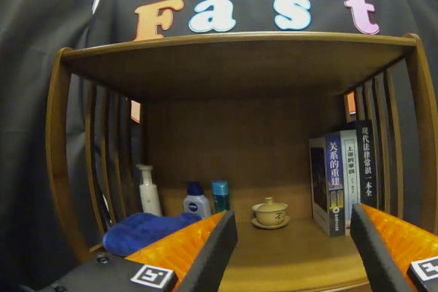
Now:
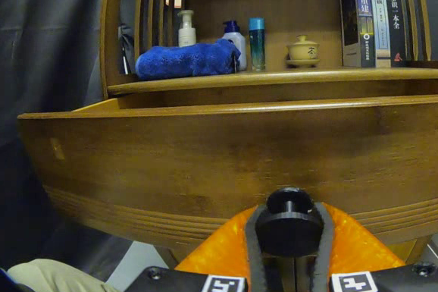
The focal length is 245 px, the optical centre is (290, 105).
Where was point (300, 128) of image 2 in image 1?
moved
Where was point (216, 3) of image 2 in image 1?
[176, 147]
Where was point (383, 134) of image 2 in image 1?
out of view
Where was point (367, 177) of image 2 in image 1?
out of view
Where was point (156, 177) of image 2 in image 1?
out of view
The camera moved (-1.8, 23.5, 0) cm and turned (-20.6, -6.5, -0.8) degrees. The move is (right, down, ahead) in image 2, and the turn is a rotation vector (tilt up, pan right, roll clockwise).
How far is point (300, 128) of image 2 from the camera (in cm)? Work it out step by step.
Match in image 1: it moved, so can't triangulate
Depth by eye ≈ 13.9 cm
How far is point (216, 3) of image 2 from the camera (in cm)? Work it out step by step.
Match in image 1: (176, 147)
Lens distortion: too large to triangulate
Depth by eye ≈ 61.0 cm
